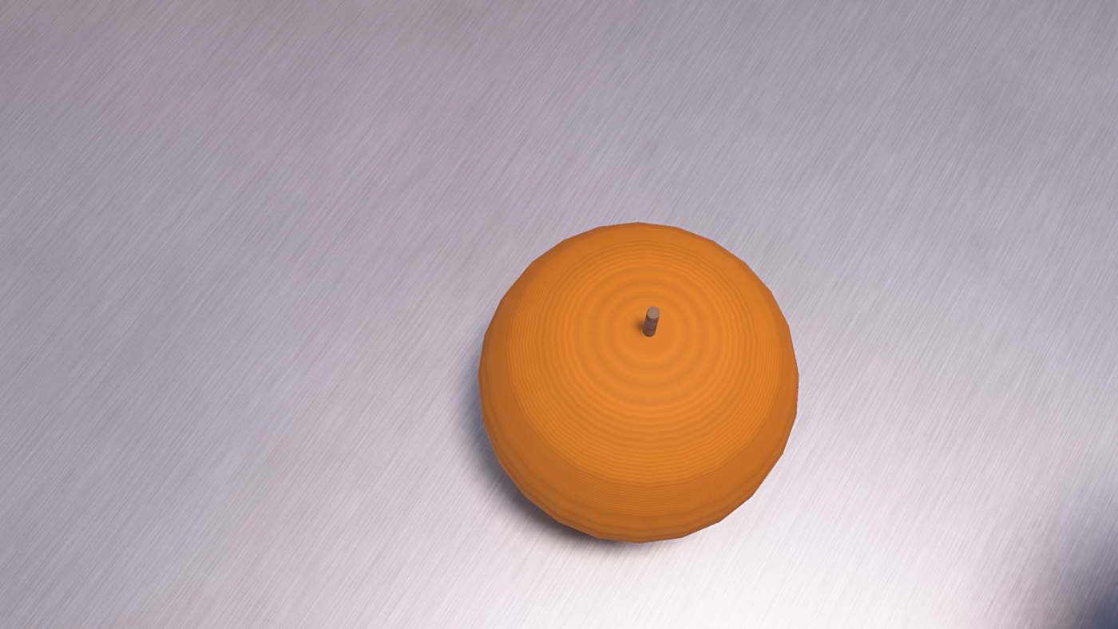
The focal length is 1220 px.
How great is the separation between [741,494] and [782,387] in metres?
0.024

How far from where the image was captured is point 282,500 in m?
0.289

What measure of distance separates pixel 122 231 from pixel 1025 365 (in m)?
0.231

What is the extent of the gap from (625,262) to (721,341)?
25mm

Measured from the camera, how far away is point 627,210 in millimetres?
317

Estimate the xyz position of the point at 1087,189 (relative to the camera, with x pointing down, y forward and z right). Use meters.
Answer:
(-0.033, 0.321, 0.139)

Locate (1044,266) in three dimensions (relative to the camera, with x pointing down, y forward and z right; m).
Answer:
(-0.012, 0.313, 0.125)

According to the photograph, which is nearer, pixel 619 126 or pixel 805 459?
pixel 805 459

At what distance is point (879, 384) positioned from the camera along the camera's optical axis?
301 mm

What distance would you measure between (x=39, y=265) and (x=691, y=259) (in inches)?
6.73

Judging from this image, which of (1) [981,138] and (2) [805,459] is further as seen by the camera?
(1) [981,138]

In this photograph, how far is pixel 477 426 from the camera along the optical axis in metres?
0.296

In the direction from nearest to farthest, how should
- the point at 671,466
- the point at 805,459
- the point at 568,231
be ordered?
the point at 671,466 → the point at 805,459 → the point at 568,231

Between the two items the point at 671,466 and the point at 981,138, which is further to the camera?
the point at 981,138

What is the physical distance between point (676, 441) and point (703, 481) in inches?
0.45

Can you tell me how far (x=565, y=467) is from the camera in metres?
0.240

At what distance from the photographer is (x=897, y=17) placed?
33.9cm

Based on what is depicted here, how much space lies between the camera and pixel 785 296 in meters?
0.309

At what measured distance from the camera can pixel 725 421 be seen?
0.237 metres

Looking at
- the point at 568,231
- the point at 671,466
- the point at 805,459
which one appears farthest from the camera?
the point at 568,231

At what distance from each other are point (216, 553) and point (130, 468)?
0.030 meters

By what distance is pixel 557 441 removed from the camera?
0.239 m

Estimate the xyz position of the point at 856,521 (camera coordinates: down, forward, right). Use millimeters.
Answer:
(49, 288, 71)
